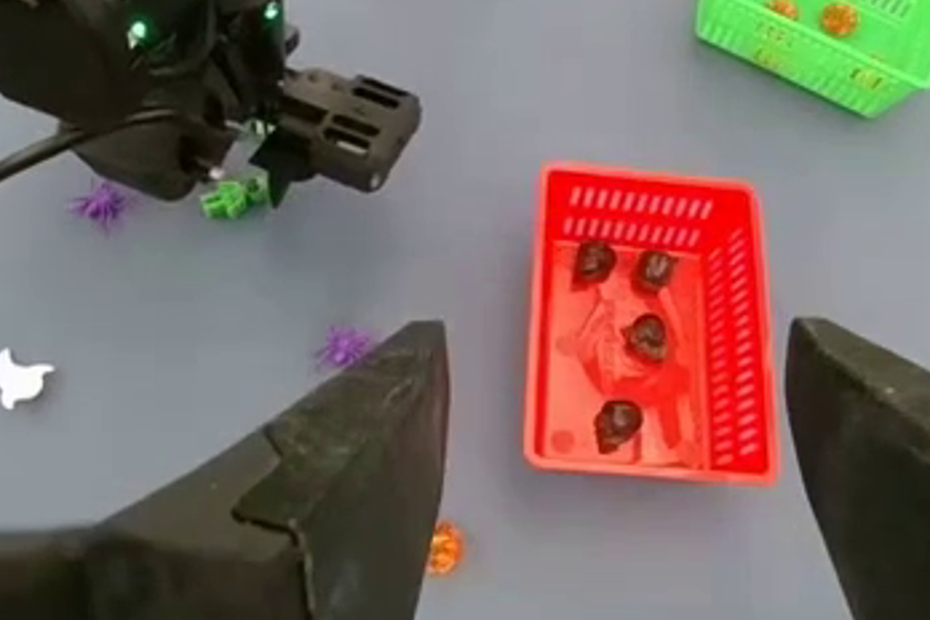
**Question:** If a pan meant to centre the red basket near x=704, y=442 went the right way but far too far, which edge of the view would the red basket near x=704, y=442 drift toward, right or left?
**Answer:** left

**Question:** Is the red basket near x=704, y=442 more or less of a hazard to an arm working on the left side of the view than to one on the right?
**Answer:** less

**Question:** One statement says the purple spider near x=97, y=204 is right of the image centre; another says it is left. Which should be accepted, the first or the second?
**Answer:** the second

